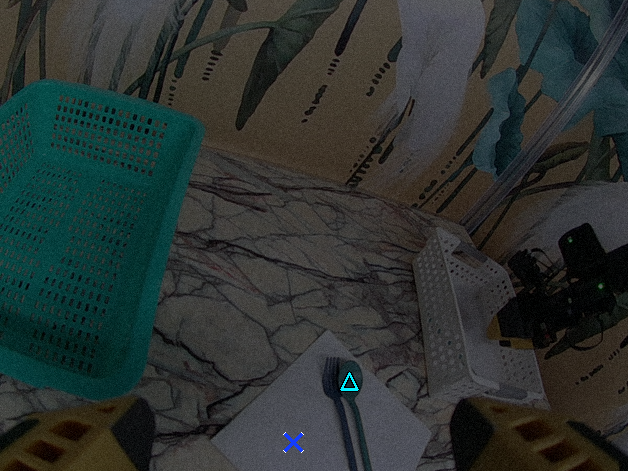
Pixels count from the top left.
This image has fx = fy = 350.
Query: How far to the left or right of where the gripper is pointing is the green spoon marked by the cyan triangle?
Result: 6.3 centimeters right
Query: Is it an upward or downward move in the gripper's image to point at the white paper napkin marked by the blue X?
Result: Down
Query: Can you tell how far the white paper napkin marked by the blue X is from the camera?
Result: 29.9 centimeters
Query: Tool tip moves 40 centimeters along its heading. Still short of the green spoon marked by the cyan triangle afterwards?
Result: No
